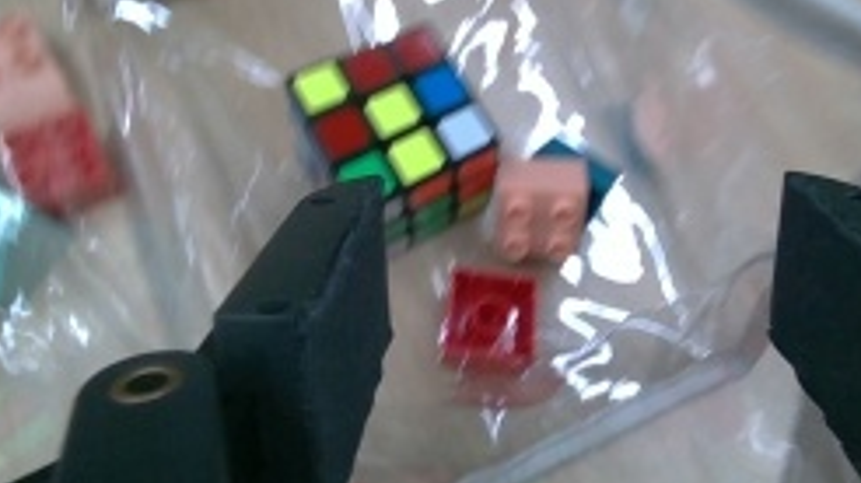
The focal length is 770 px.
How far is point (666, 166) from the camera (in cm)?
33.2
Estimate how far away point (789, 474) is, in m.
0.283
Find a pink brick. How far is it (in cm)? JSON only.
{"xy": [544, 211], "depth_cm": 28.1}
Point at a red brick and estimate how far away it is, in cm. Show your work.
Position in the image: (488, 320)
Edge pixels: (483, 373), (494, 272)
Size in pixels = √((494 - 483)² + (373 - 272)²) = 102 px
Physical size ≈ 3.7 cm
Depth = focal length · physical size / size in pixels = 770 · 3.7 / 102 = 27.9 cm
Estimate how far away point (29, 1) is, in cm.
31.9
